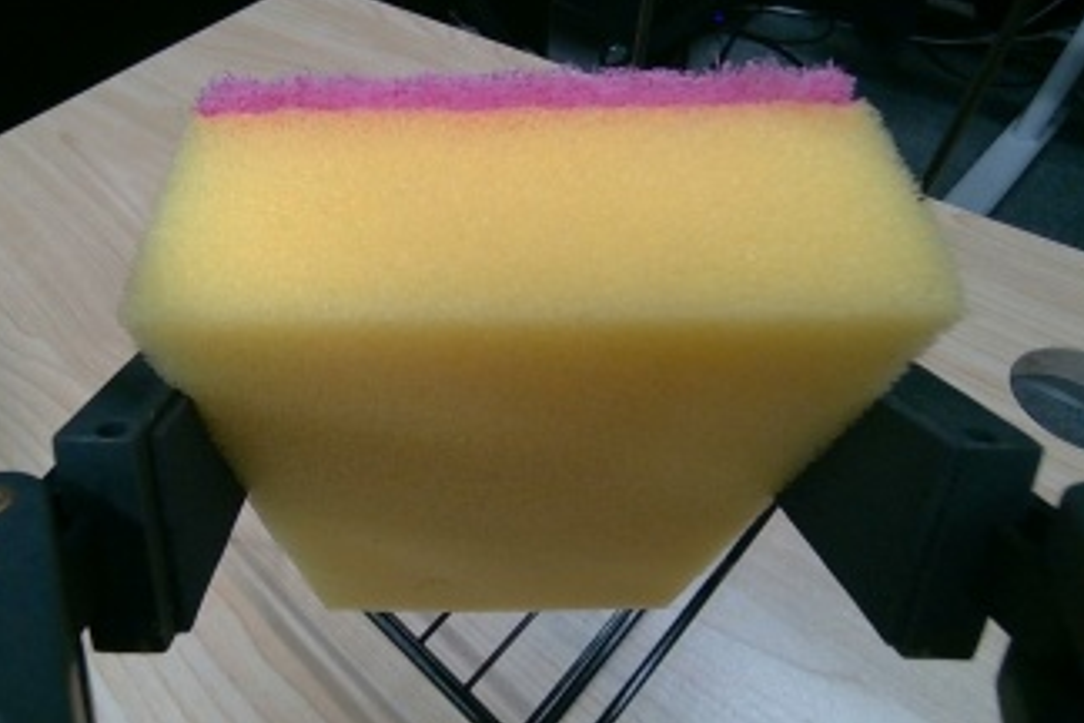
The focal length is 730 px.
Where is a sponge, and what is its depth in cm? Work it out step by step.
Position in the image: (523, 302)
Edge pixels: (142, 347), (935, 333)
Apparent span = √((935 − 142)² + (347 − 333)²) = 793 px
Real span ≈ 6.1 cm
Depth = focal length × real span / apparent span = 730 × 6.1 / 793 = 5.6 cm
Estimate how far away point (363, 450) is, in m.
0.073
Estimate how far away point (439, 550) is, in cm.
9.9
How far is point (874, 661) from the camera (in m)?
0.219
